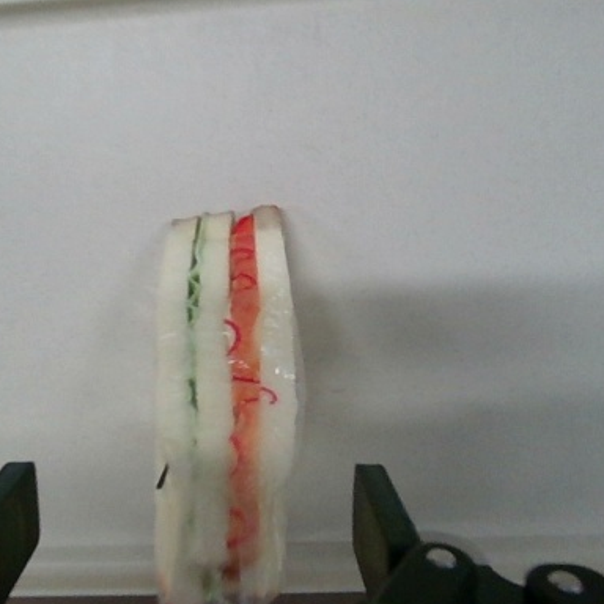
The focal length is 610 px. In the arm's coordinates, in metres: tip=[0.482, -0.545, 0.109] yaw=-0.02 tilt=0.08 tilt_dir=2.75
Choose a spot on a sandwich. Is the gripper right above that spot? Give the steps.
Sandwich: at (224, 417)
Where the gripper would land: (214, 431)
Gap right in the image: about 0.003 m
Gap up in the image: about 0.003 m
Image right, in the arm's axes = (cos(yaw), sin(yaw)) = (cos(-0.02), sin(-0.02)) = (1.000, -0.020)
Image up, in the arm's axes = (-sin(yaw), cos(yaw)) = (0.020, 1.000)
Move = gap right * image right + gap up * image up = 0.003 * (1.000, -0.020) + 0.003 * (0.020, 1.000) = (0.003, 0.003) m
New position = tip + move = (0.482, -0.545) + (0.003, 0.003) = (0.485, -0.542) m
Distance to move = sqrt(0.003^2 + 0.003^2) = 0.004 m
Lined up (within 0.02 m)? 0.004 < 0.02, so yes
